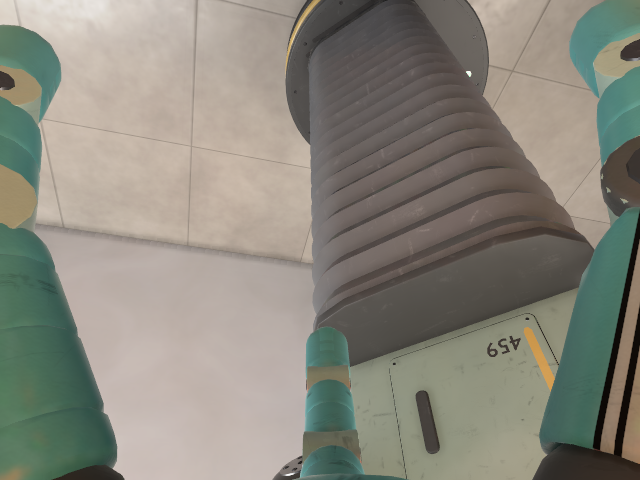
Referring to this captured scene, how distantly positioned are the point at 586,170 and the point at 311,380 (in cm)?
184.9

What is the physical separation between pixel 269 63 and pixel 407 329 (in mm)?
1133

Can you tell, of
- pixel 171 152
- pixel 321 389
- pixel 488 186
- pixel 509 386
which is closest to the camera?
pixel 321 389

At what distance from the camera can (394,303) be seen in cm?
44.1

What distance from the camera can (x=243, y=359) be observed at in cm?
153.7

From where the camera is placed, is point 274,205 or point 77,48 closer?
point 77,48

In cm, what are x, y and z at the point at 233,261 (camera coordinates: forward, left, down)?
(187.1, 37.6, 9.3)

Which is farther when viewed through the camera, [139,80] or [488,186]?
[139,80]

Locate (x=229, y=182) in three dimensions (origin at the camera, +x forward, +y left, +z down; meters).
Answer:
(1.659, 0.349, -0.221)

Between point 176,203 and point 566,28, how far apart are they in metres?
1.472

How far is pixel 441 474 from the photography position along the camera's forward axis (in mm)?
389

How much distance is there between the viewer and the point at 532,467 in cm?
35.5

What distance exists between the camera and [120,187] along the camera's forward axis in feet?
5.452

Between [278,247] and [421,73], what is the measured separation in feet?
4.216

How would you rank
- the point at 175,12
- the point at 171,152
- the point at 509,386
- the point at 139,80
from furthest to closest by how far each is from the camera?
the point at 171,152, the point at 139,80, the point at 175,12, the point at 509,386

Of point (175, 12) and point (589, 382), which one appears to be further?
point (175, 12)

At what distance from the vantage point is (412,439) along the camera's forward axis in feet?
1.387

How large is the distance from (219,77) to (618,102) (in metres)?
1.447

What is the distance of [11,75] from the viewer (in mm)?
89

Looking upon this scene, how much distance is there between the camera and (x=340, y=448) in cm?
12.8

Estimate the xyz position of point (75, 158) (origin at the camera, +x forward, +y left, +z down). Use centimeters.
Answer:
(157.1, 89.2, -29.7)

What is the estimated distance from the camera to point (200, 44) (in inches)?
51.82

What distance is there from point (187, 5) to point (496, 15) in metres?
0.909
